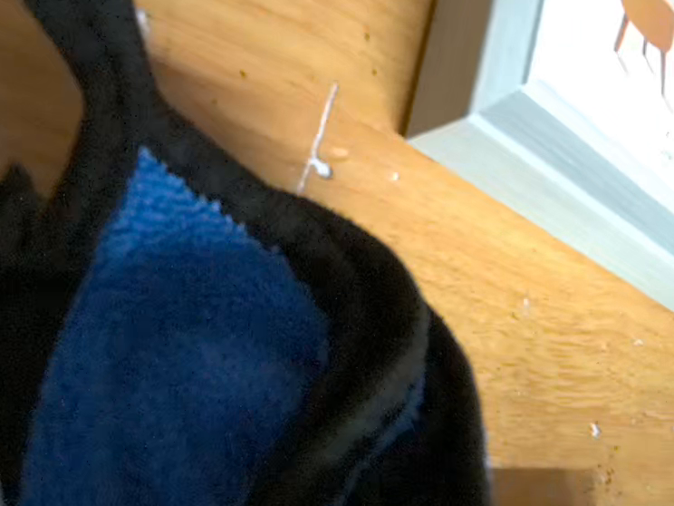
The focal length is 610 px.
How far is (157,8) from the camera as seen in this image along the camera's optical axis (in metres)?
0.113

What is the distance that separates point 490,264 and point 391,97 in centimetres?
4.9

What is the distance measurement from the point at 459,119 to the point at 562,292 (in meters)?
0.069

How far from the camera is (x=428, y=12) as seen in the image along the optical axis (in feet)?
0.502

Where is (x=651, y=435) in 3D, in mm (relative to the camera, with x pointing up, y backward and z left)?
(-58, -204, -104)

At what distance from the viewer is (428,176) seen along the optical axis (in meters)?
0.152

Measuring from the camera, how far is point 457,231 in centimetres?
15.7

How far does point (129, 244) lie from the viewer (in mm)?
88

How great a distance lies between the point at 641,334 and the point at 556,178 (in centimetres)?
8.0

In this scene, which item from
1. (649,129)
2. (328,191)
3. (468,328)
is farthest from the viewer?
(649,129)

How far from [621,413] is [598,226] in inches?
2.46

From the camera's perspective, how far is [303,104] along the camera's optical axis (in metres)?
0.131

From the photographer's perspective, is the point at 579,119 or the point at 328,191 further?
the point at 579,119

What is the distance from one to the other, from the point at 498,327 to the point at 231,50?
9.5 centimetres

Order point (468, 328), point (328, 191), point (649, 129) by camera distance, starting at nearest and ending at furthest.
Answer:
point (328, 191) → point (468, 328) → point (649, 129)

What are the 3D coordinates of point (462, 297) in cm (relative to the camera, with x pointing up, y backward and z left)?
(-1.1, -15.7, -3.2)

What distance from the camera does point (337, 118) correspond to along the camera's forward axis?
136 millimetres

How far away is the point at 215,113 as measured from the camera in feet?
0.390

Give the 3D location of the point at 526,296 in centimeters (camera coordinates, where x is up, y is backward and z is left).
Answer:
(-1.2, -17.2, -5.2)

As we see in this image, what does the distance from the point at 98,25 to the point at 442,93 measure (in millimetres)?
78

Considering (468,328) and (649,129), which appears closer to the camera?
(468,328)

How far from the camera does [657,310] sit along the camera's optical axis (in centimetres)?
21.0
